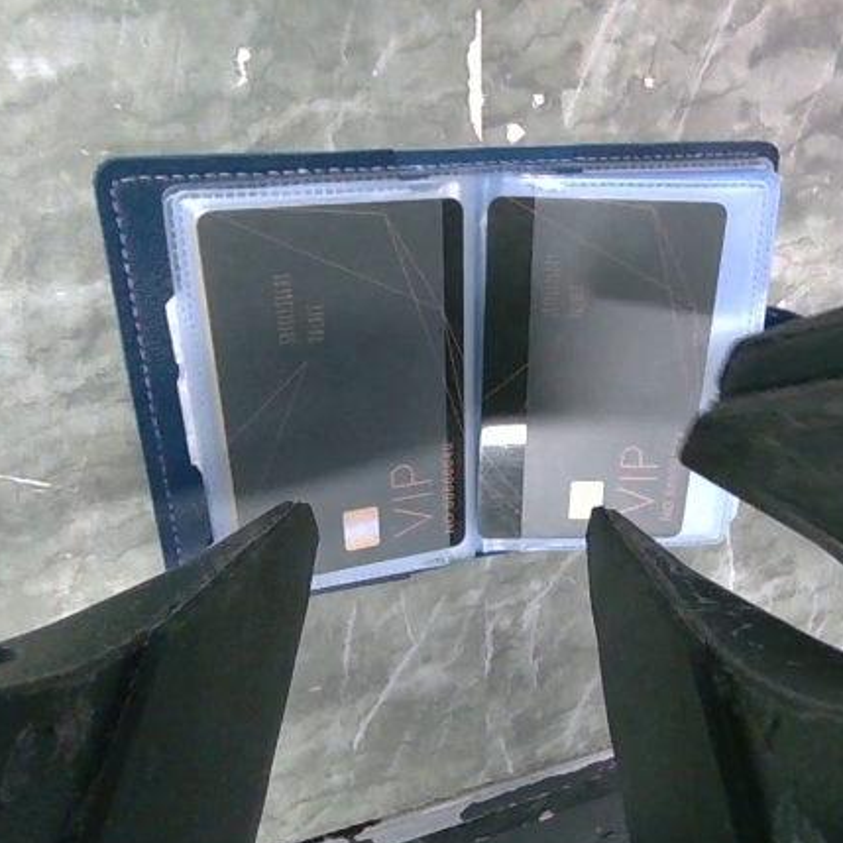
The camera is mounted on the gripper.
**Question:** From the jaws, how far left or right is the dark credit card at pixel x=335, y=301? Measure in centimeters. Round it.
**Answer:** 3 centimeters to the left

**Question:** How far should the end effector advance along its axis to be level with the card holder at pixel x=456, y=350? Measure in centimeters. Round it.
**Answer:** 4 centimeters

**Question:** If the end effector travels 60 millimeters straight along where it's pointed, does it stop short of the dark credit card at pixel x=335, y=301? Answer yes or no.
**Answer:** no

